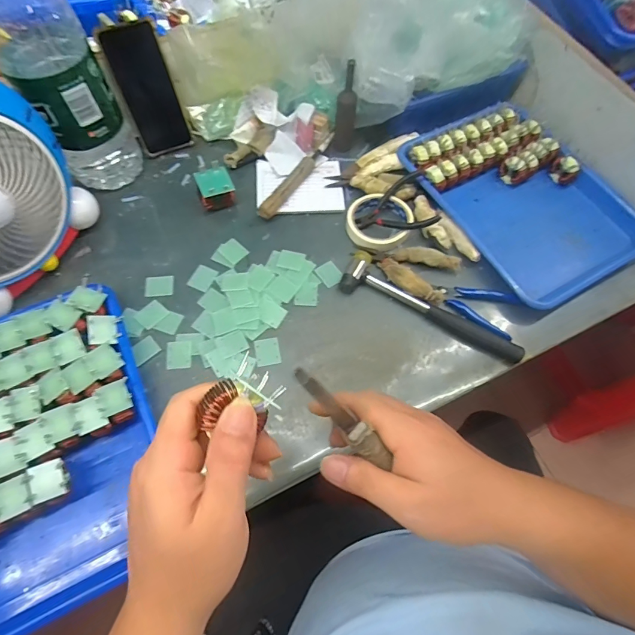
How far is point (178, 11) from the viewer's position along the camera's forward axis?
29.75 inches

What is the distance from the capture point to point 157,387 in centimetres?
46.8

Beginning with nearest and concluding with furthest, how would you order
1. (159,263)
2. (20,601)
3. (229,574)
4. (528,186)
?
(229,574)
(20,601)
(159,263)
(528,186)

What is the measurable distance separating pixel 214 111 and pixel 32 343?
16.94 inches

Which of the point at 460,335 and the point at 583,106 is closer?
the point at 460,335

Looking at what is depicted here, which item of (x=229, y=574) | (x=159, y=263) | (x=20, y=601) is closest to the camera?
(x=229, y=574)

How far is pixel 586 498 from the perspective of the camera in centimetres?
28.9

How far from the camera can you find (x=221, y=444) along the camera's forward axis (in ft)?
0.725

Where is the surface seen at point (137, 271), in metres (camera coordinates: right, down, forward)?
(-0.251, -0.064, 0.546)

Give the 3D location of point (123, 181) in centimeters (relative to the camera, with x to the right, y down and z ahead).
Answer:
(-30.3, -21.1, 61.1)

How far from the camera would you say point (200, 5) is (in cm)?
75.1

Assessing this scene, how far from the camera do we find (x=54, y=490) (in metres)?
0.389

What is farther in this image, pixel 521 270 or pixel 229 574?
pixel 521 270

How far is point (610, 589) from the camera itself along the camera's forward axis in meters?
0.272

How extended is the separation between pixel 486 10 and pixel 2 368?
812 millimetres

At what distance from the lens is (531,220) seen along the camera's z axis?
1.980 ft

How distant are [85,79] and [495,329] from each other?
588mm

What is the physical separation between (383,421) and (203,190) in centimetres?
42.1

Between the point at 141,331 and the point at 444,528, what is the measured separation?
411mm

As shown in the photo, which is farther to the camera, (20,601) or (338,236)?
(338,236)

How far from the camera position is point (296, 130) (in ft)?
2.023

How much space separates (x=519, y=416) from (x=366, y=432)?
123.8cm

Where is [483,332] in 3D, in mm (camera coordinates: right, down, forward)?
(214, 19, 506)
